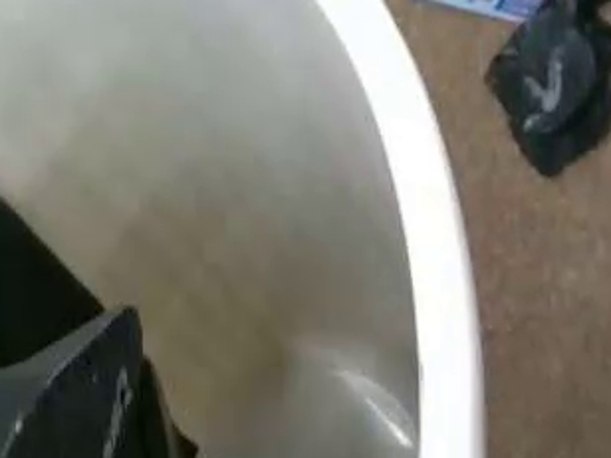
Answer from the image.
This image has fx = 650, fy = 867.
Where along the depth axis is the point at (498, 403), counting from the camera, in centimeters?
about 36.4 centimeters
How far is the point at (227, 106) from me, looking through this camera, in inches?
about 9.0 inches
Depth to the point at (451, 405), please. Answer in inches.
about 4.0 inches
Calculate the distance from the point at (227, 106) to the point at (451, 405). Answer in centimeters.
about 14.7 centimeters
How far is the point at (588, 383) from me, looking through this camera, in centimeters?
about 34.9 centimeters
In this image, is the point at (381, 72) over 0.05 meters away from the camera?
yes
